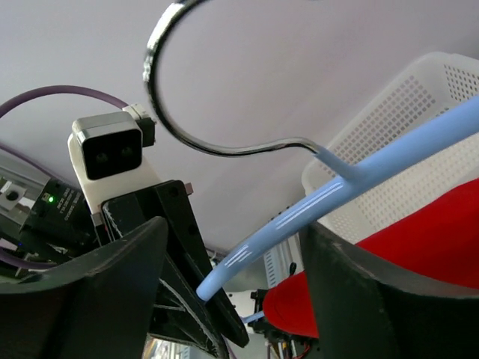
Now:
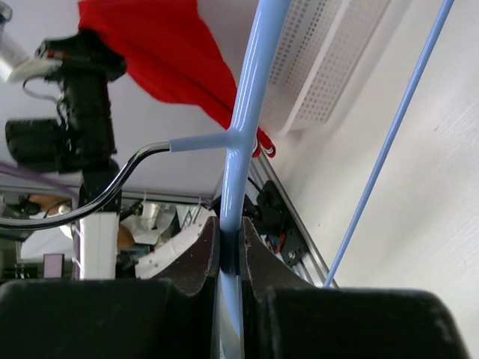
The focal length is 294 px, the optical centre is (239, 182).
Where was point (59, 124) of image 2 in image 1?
moved
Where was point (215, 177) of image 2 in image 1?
[238, 238]
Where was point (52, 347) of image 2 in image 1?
on the gripper
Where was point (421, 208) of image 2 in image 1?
out of view
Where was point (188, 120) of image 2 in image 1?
[241, 181]
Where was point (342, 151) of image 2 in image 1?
hidden
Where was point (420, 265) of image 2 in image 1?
out of view
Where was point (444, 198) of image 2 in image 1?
out of view
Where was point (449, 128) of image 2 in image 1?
out of view
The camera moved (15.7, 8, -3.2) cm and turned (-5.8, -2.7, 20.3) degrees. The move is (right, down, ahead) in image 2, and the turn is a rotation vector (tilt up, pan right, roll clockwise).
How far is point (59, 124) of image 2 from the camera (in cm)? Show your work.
In image 1: it moved, so can't triangulate
Estimated depth ≈ 37.8 cm
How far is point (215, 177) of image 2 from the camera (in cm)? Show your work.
In image 1: (238, 238)
Lens distortion: small
Without the rotation = (238, 238) rotated by (5.8, 2.7, -20.3) degrees = (266, 203)
Shift in x = 266 − 215 = 51 px
Pixels from centre = 266 − 239 = 27 px
Depth = (focal length × move right − pixels from centre × move ahead) / shift = (294 × 15.7 − 27 × (-3.2)) / 51 = (4615.8 − (-86.4)) / 51 = 4702.2 / 51 = 92.2 cm
